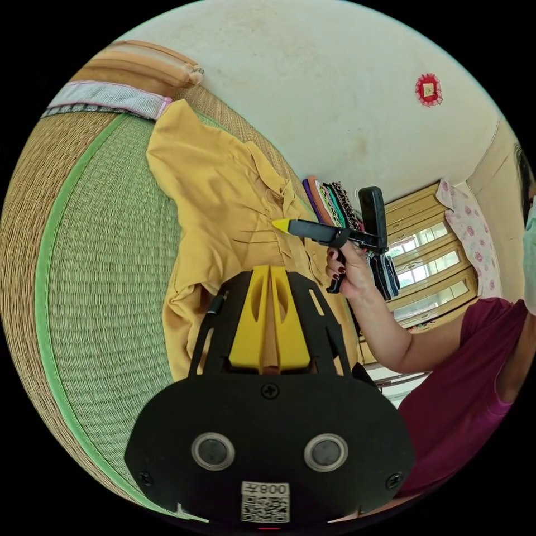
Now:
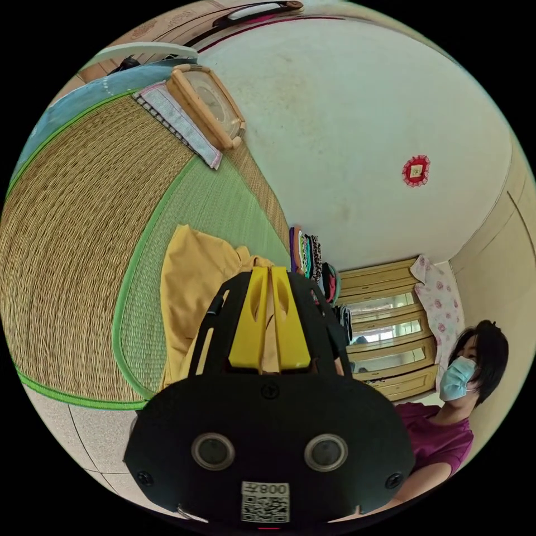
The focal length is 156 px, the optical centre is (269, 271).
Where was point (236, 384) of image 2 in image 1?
on the gripper
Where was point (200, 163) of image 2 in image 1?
[134, 124]
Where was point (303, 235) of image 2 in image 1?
[322, 186]
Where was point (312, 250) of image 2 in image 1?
[340, 200]
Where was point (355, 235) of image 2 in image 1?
[377, 170]
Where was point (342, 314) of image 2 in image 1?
[383, 262]
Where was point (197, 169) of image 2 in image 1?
[128, 133]
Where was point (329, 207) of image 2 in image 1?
[343, 143]
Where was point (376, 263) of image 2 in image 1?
[399, 196]
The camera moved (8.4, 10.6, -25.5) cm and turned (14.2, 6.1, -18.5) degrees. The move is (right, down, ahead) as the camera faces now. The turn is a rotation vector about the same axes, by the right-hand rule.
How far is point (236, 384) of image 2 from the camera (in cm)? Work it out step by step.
In image 1: it moves with the camera, so can't triangulate
Depth by eye ≈ 4.8 cm
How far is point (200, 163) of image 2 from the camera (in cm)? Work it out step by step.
In image 1: (134, 124)
Lens distortion: too large to triangulate
Depth by eye ≈ 39.8 cm
